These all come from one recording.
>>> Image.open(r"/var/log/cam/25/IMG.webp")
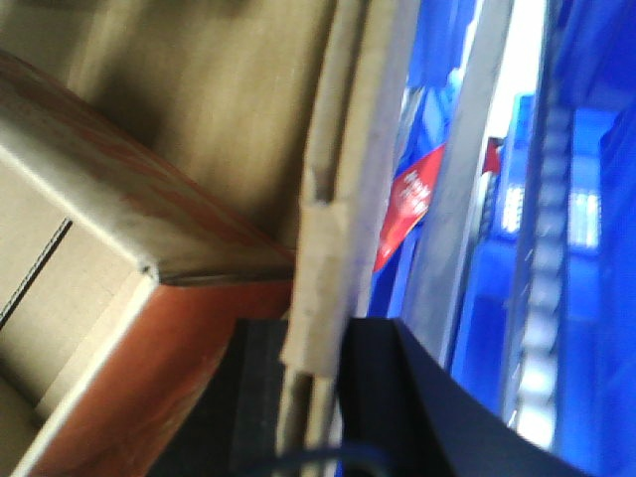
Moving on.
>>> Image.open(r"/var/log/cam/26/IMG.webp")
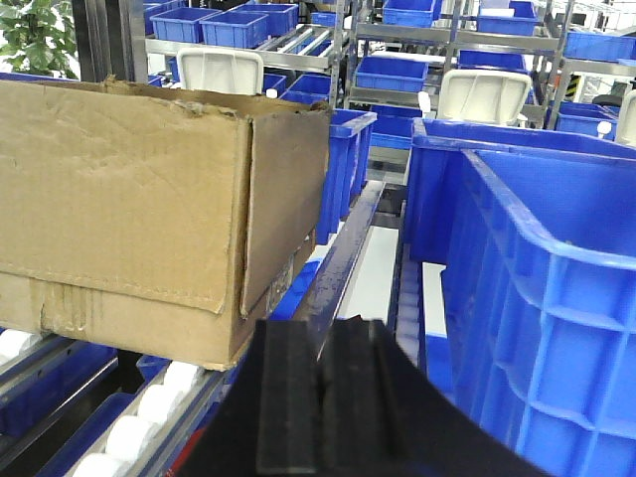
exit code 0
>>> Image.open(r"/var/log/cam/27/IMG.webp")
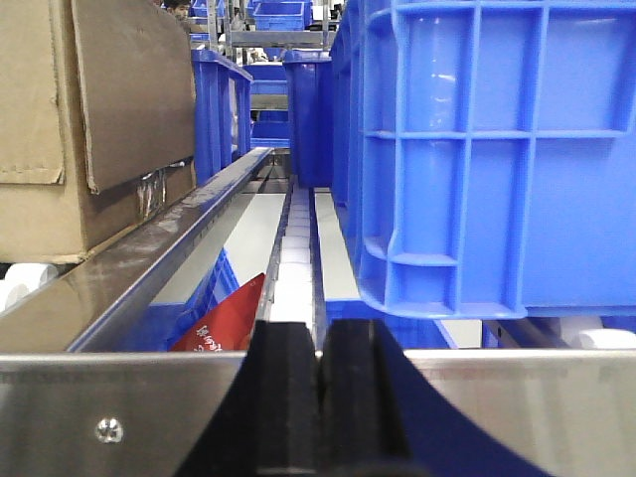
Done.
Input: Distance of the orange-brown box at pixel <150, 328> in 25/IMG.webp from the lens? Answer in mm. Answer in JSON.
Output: {"estimate_mm": 132}
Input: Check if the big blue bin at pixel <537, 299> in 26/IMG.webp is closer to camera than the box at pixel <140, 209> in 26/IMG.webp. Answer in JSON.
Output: {"estimate": true}
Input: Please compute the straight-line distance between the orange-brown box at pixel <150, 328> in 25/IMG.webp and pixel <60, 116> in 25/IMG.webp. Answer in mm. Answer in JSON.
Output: {"estimate_mm": 136}
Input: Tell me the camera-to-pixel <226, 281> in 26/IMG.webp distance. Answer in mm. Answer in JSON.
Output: {"estimate_mm": 360}
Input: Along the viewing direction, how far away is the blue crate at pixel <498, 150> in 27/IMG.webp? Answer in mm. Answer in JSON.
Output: {"estimate_mm": 215}
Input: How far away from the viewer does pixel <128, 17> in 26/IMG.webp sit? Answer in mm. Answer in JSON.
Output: {"estimate_mm": 853}
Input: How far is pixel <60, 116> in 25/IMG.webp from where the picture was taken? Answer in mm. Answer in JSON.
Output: {"estimate_mm": 220}
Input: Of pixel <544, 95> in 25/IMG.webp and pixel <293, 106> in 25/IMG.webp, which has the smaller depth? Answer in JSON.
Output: {"estimate": "pixel <293, 106> in 25/IMG.webp"}
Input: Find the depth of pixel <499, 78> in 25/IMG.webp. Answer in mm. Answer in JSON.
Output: {"estimate_mm": 445}
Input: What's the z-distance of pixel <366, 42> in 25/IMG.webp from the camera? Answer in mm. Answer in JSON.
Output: {"estimate_mm": 90}
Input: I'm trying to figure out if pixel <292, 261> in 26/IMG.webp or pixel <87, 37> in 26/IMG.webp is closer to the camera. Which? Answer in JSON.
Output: {"estimate": "pixel <292, 261> in 26/IMG.webp"}
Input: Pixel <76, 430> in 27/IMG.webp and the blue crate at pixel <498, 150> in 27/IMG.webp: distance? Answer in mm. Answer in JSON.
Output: {"estimate_mm": 196}
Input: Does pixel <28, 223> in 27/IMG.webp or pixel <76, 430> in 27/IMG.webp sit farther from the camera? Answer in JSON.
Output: {"estimate": "pixel <28, 223> in 27/IMG.webp"}
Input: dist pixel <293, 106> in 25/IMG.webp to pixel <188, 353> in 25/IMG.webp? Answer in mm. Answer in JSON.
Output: {"estimate_mm": 147}
